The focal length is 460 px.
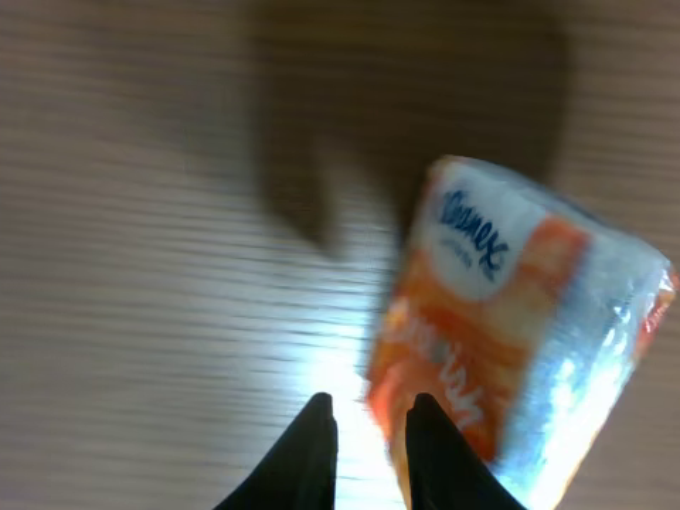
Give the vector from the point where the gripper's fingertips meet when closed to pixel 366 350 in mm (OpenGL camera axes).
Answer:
(3, 6, -39)

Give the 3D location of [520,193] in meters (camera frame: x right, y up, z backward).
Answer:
(0.035, 0.012, -0.087)

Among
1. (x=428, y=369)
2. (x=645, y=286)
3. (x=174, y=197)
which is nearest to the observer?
(x=645, y=286)

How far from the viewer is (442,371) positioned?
9.2cm

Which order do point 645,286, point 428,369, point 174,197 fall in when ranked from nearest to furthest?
point 645,286, point 428,369, point 174,197

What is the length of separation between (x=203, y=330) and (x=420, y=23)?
0.099 metres

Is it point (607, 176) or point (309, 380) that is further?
point (309, 380)

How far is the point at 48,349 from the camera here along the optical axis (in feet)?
0.452

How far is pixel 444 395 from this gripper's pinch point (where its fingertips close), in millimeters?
18

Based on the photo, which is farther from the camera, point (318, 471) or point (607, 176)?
point (607, 176)

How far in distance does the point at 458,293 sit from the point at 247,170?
6.2 cm

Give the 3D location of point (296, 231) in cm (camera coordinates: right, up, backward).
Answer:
(-1.1, 0.6, -12.3)

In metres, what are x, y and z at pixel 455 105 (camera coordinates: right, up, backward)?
(0.028, 0.037, -0.111)

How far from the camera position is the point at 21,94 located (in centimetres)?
11.4

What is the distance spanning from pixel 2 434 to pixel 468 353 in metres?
0.148

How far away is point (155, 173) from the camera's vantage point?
12.0cm

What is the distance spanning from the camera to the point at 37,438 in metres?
0.149

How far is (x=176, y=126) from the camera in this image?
0.116 metres

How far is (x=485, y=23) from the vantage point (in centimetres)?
10.5

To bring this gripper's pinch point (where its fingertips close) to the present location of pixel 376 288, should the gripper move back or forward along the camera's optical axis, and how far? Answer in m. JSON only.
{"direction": "forward", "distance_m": 0.033}

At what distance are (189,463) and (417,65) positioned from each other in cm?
13.7

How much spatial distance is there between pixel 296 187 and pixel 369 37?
0.040m

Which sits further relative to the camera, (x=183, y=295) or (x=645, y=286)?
(x=183, y=295)

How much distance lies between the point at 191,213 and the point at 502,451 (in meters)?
0.092

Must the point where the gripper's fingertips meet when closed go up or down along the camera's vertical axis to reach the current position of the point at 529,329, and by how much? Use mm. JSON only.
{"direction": "up", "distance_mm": 21}

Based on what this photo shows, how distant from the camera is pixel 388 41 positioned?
107 mm

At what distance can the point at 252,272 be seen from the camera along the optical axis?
12.8 centimetres
